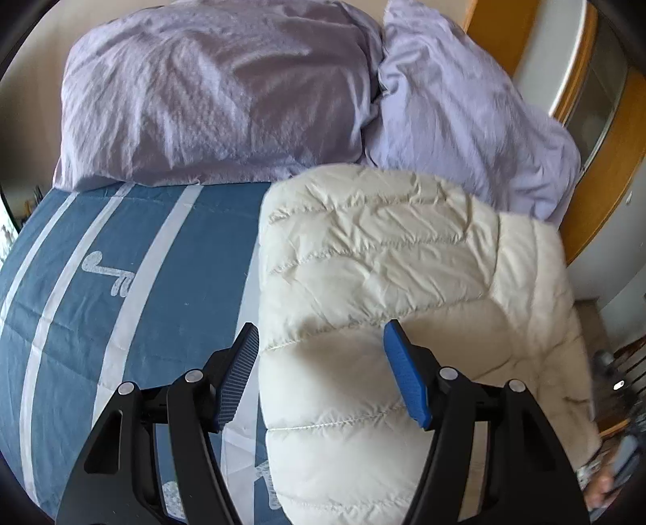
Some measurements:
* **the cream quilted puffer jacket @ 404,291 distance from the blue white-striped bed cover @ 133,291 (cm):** 25.6
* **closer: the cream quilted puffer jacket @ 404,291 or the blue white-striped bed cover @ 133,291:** cream quilted puffer jacket
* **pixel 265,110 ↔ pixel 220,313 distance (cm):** 25.2
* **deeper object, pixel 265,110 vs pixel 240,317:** pixel 265,110
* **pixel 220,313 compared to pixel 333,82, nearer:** pixel 220,313
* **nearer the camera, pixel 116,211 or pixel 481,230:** pixel 481,230
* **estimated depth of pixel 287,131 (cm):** 29.9
